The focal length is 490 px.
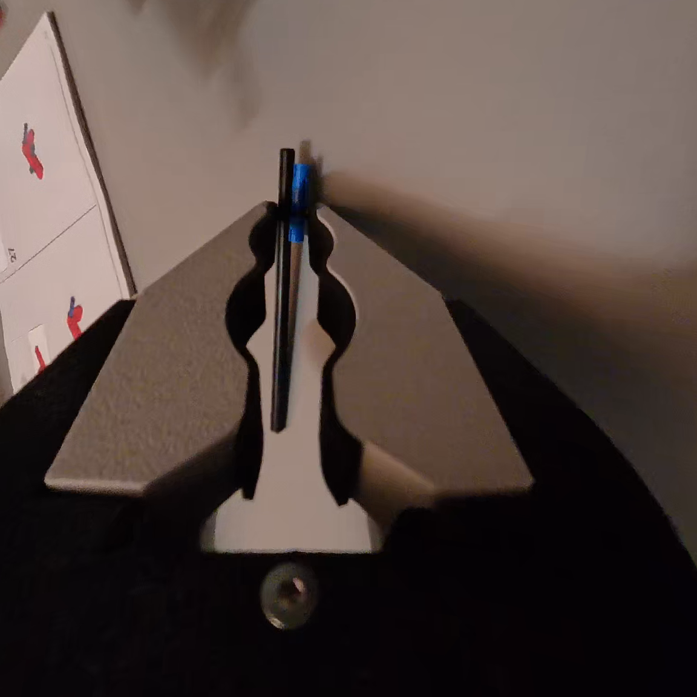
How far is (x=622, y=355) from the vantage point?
4.69 inches

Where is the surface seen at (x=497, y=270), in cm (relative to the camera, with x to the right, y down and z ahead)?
(3.7, -2.2, 12.7)

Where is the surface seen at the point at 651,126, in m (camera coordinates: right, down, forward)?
(0.063, -0.048, 0.103)

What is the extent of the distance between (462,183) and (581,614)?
0.096 m

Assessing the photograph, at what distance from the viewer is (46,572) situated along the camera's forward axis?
0.188 feet

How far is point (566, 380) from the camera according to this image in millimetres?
126

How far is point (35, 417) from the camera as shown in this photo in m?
0.071

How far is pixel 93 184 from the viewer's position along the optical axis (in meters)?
0.199

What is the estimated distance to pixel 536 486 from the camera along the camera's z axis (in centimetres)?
7.2

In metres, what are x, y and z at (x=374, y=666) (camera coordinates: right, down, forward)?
(0.002, 0.028, 0.052)

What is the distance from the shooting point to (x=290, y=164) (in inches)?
5.51

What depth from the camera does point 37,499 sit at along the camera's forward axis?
0.206 feet

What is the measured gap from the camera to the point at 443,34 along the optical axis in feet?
0.383
